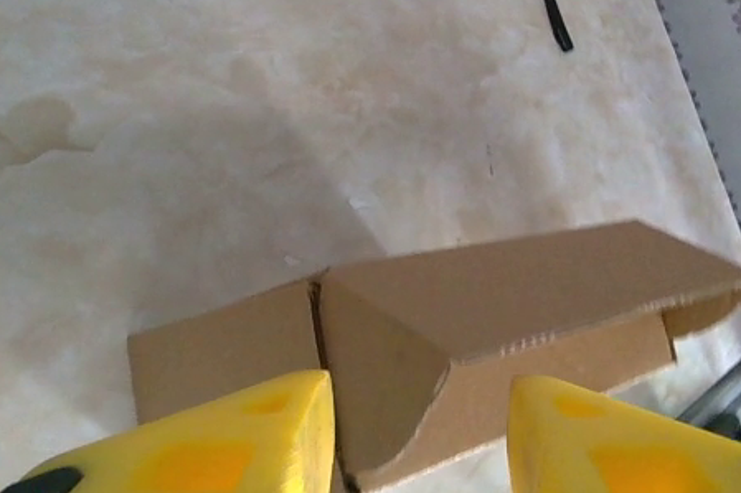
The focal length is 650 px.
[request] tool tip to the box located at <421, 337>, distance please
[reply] approximately 41 millimeters
